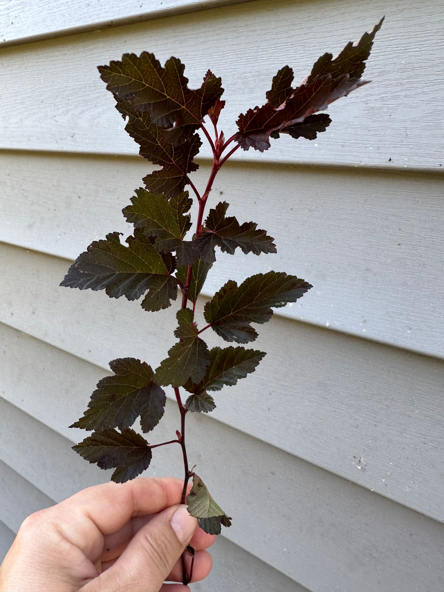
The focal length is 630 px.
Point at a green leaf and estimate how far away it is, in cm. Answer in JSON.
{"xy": [161, 89], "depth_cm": 27.0}
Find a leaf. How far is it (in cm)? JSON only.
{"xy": [305, 96], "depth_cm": 26.2}
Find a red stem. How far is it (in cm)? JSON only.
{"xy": [183, 305], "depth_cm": 32.8}
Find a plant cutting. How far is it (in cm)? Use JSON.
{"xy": [193, 251], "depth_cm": 29.4}
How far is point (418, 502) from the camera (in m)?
0.470
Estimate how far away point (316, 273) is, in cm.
47.5
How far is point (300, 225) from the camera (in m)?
0.478
